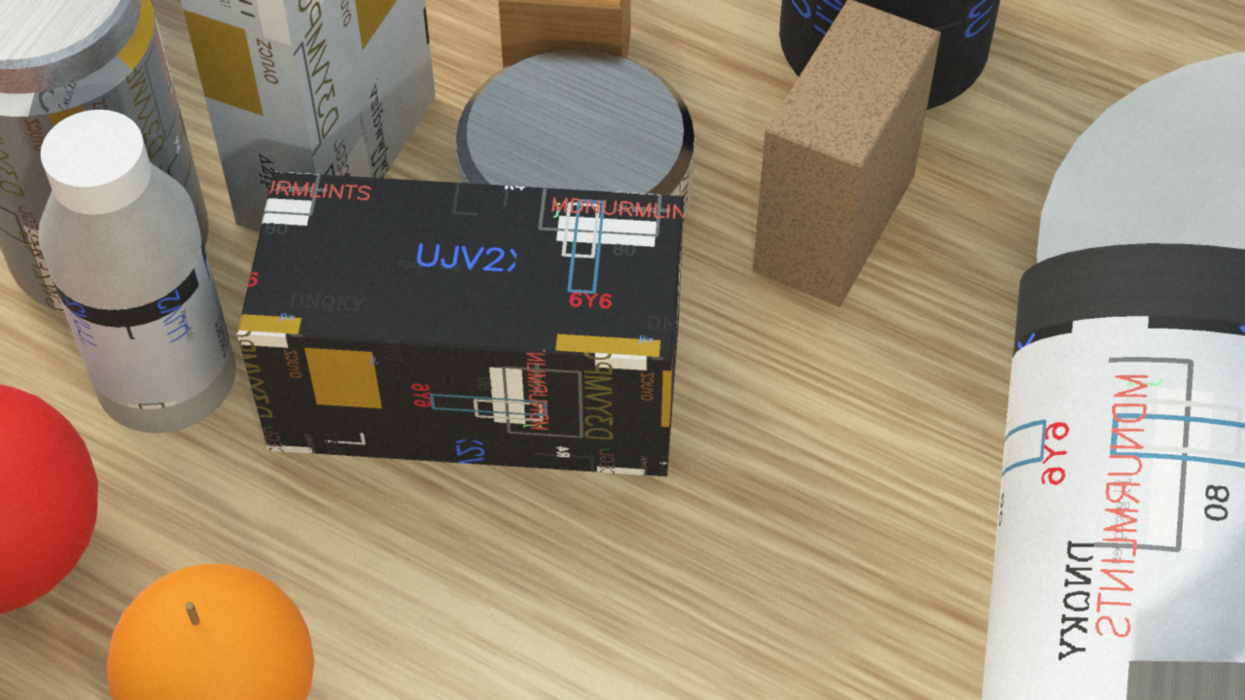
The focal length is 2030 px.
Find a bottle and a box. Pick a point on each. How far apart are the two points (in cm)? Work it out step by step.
Bottle: at (132, 276), depth: about 62.1 cm
Box: at (842, 151), depth: about 65.9 cm
Gap across the image: about 22.5 cm
Depth gap = 65.9 - 62.1 = 3.8 cm
Total distance = sqrt(gap across the image^2 + depth gap^2) = sqrt(22.5^2 + 3.8^2) = 22.8 cm
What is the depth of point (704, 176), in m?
0.754
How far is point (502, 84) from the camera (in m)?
0.733
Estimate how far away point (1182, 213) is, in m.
0.737
